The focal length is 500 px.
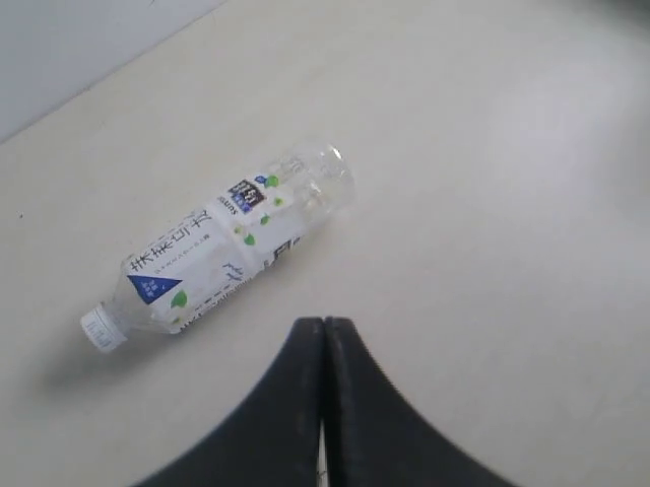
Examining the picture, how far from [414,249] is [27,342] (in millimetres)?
298

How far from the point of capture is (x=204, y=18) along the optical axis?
52.8cm

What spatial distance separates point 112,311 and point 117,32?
0.925 feet

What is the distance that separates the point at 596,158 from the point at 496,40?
16.1cm

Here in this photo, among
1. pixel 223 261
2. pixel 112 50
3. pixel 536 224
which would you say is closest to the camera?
pixel 223 261

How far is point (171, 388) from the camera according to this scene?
35.2 cm

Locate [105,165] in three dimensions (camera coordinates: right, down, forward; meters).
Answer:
(-0.191, -0.048, 0.439)

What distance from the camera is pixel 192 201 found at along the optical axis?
0.423 meters

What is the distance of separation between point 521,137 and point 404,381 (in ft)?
0.817

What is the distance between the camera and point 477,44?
51.4 cm

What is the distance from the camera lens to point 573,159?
448 millimetres

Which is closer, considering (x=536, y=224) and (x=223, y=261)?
(x=223, y=261)

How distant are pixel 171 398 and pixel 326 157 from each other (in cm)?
20.4

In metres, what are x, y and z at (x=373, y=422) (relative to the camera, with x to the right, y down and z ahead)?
(0.007, 0.030, 0.074)

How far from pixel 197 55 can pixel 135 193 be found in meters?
0.165

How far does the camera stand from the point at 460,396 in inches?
13.87

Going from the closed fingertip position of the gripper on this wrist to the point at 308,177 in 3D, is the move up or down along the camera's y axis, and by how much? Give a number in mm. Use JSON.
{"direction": "up", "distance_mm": 64}

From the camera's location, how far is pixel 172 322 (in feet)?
1.079

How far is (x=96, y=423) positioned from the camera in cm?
34.1

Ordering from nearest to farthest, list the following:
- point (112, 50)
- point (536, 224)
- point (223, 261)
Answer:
point (223, 261) → point (536, 224) → point (112, 50)

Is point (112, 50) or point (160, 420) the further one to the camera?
point (112, 50)

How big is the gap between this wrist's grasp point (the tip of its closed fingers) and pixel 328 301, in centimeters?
26.5

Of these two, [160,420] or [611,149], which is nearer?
[160,420]

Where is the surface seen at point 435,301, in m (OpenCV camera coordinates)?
(0.086, 0.062, 0.384)

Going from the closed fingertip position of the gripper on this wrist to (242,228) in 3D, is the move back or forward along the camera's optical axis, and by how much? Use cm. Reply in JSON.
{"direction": "forward", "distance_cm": 21.9}

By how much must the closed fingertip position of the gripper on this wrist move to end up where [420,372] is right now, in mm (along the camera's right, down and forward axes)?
(68, 77, 240)

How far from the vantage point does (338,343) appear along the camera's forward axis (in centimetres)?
10.1
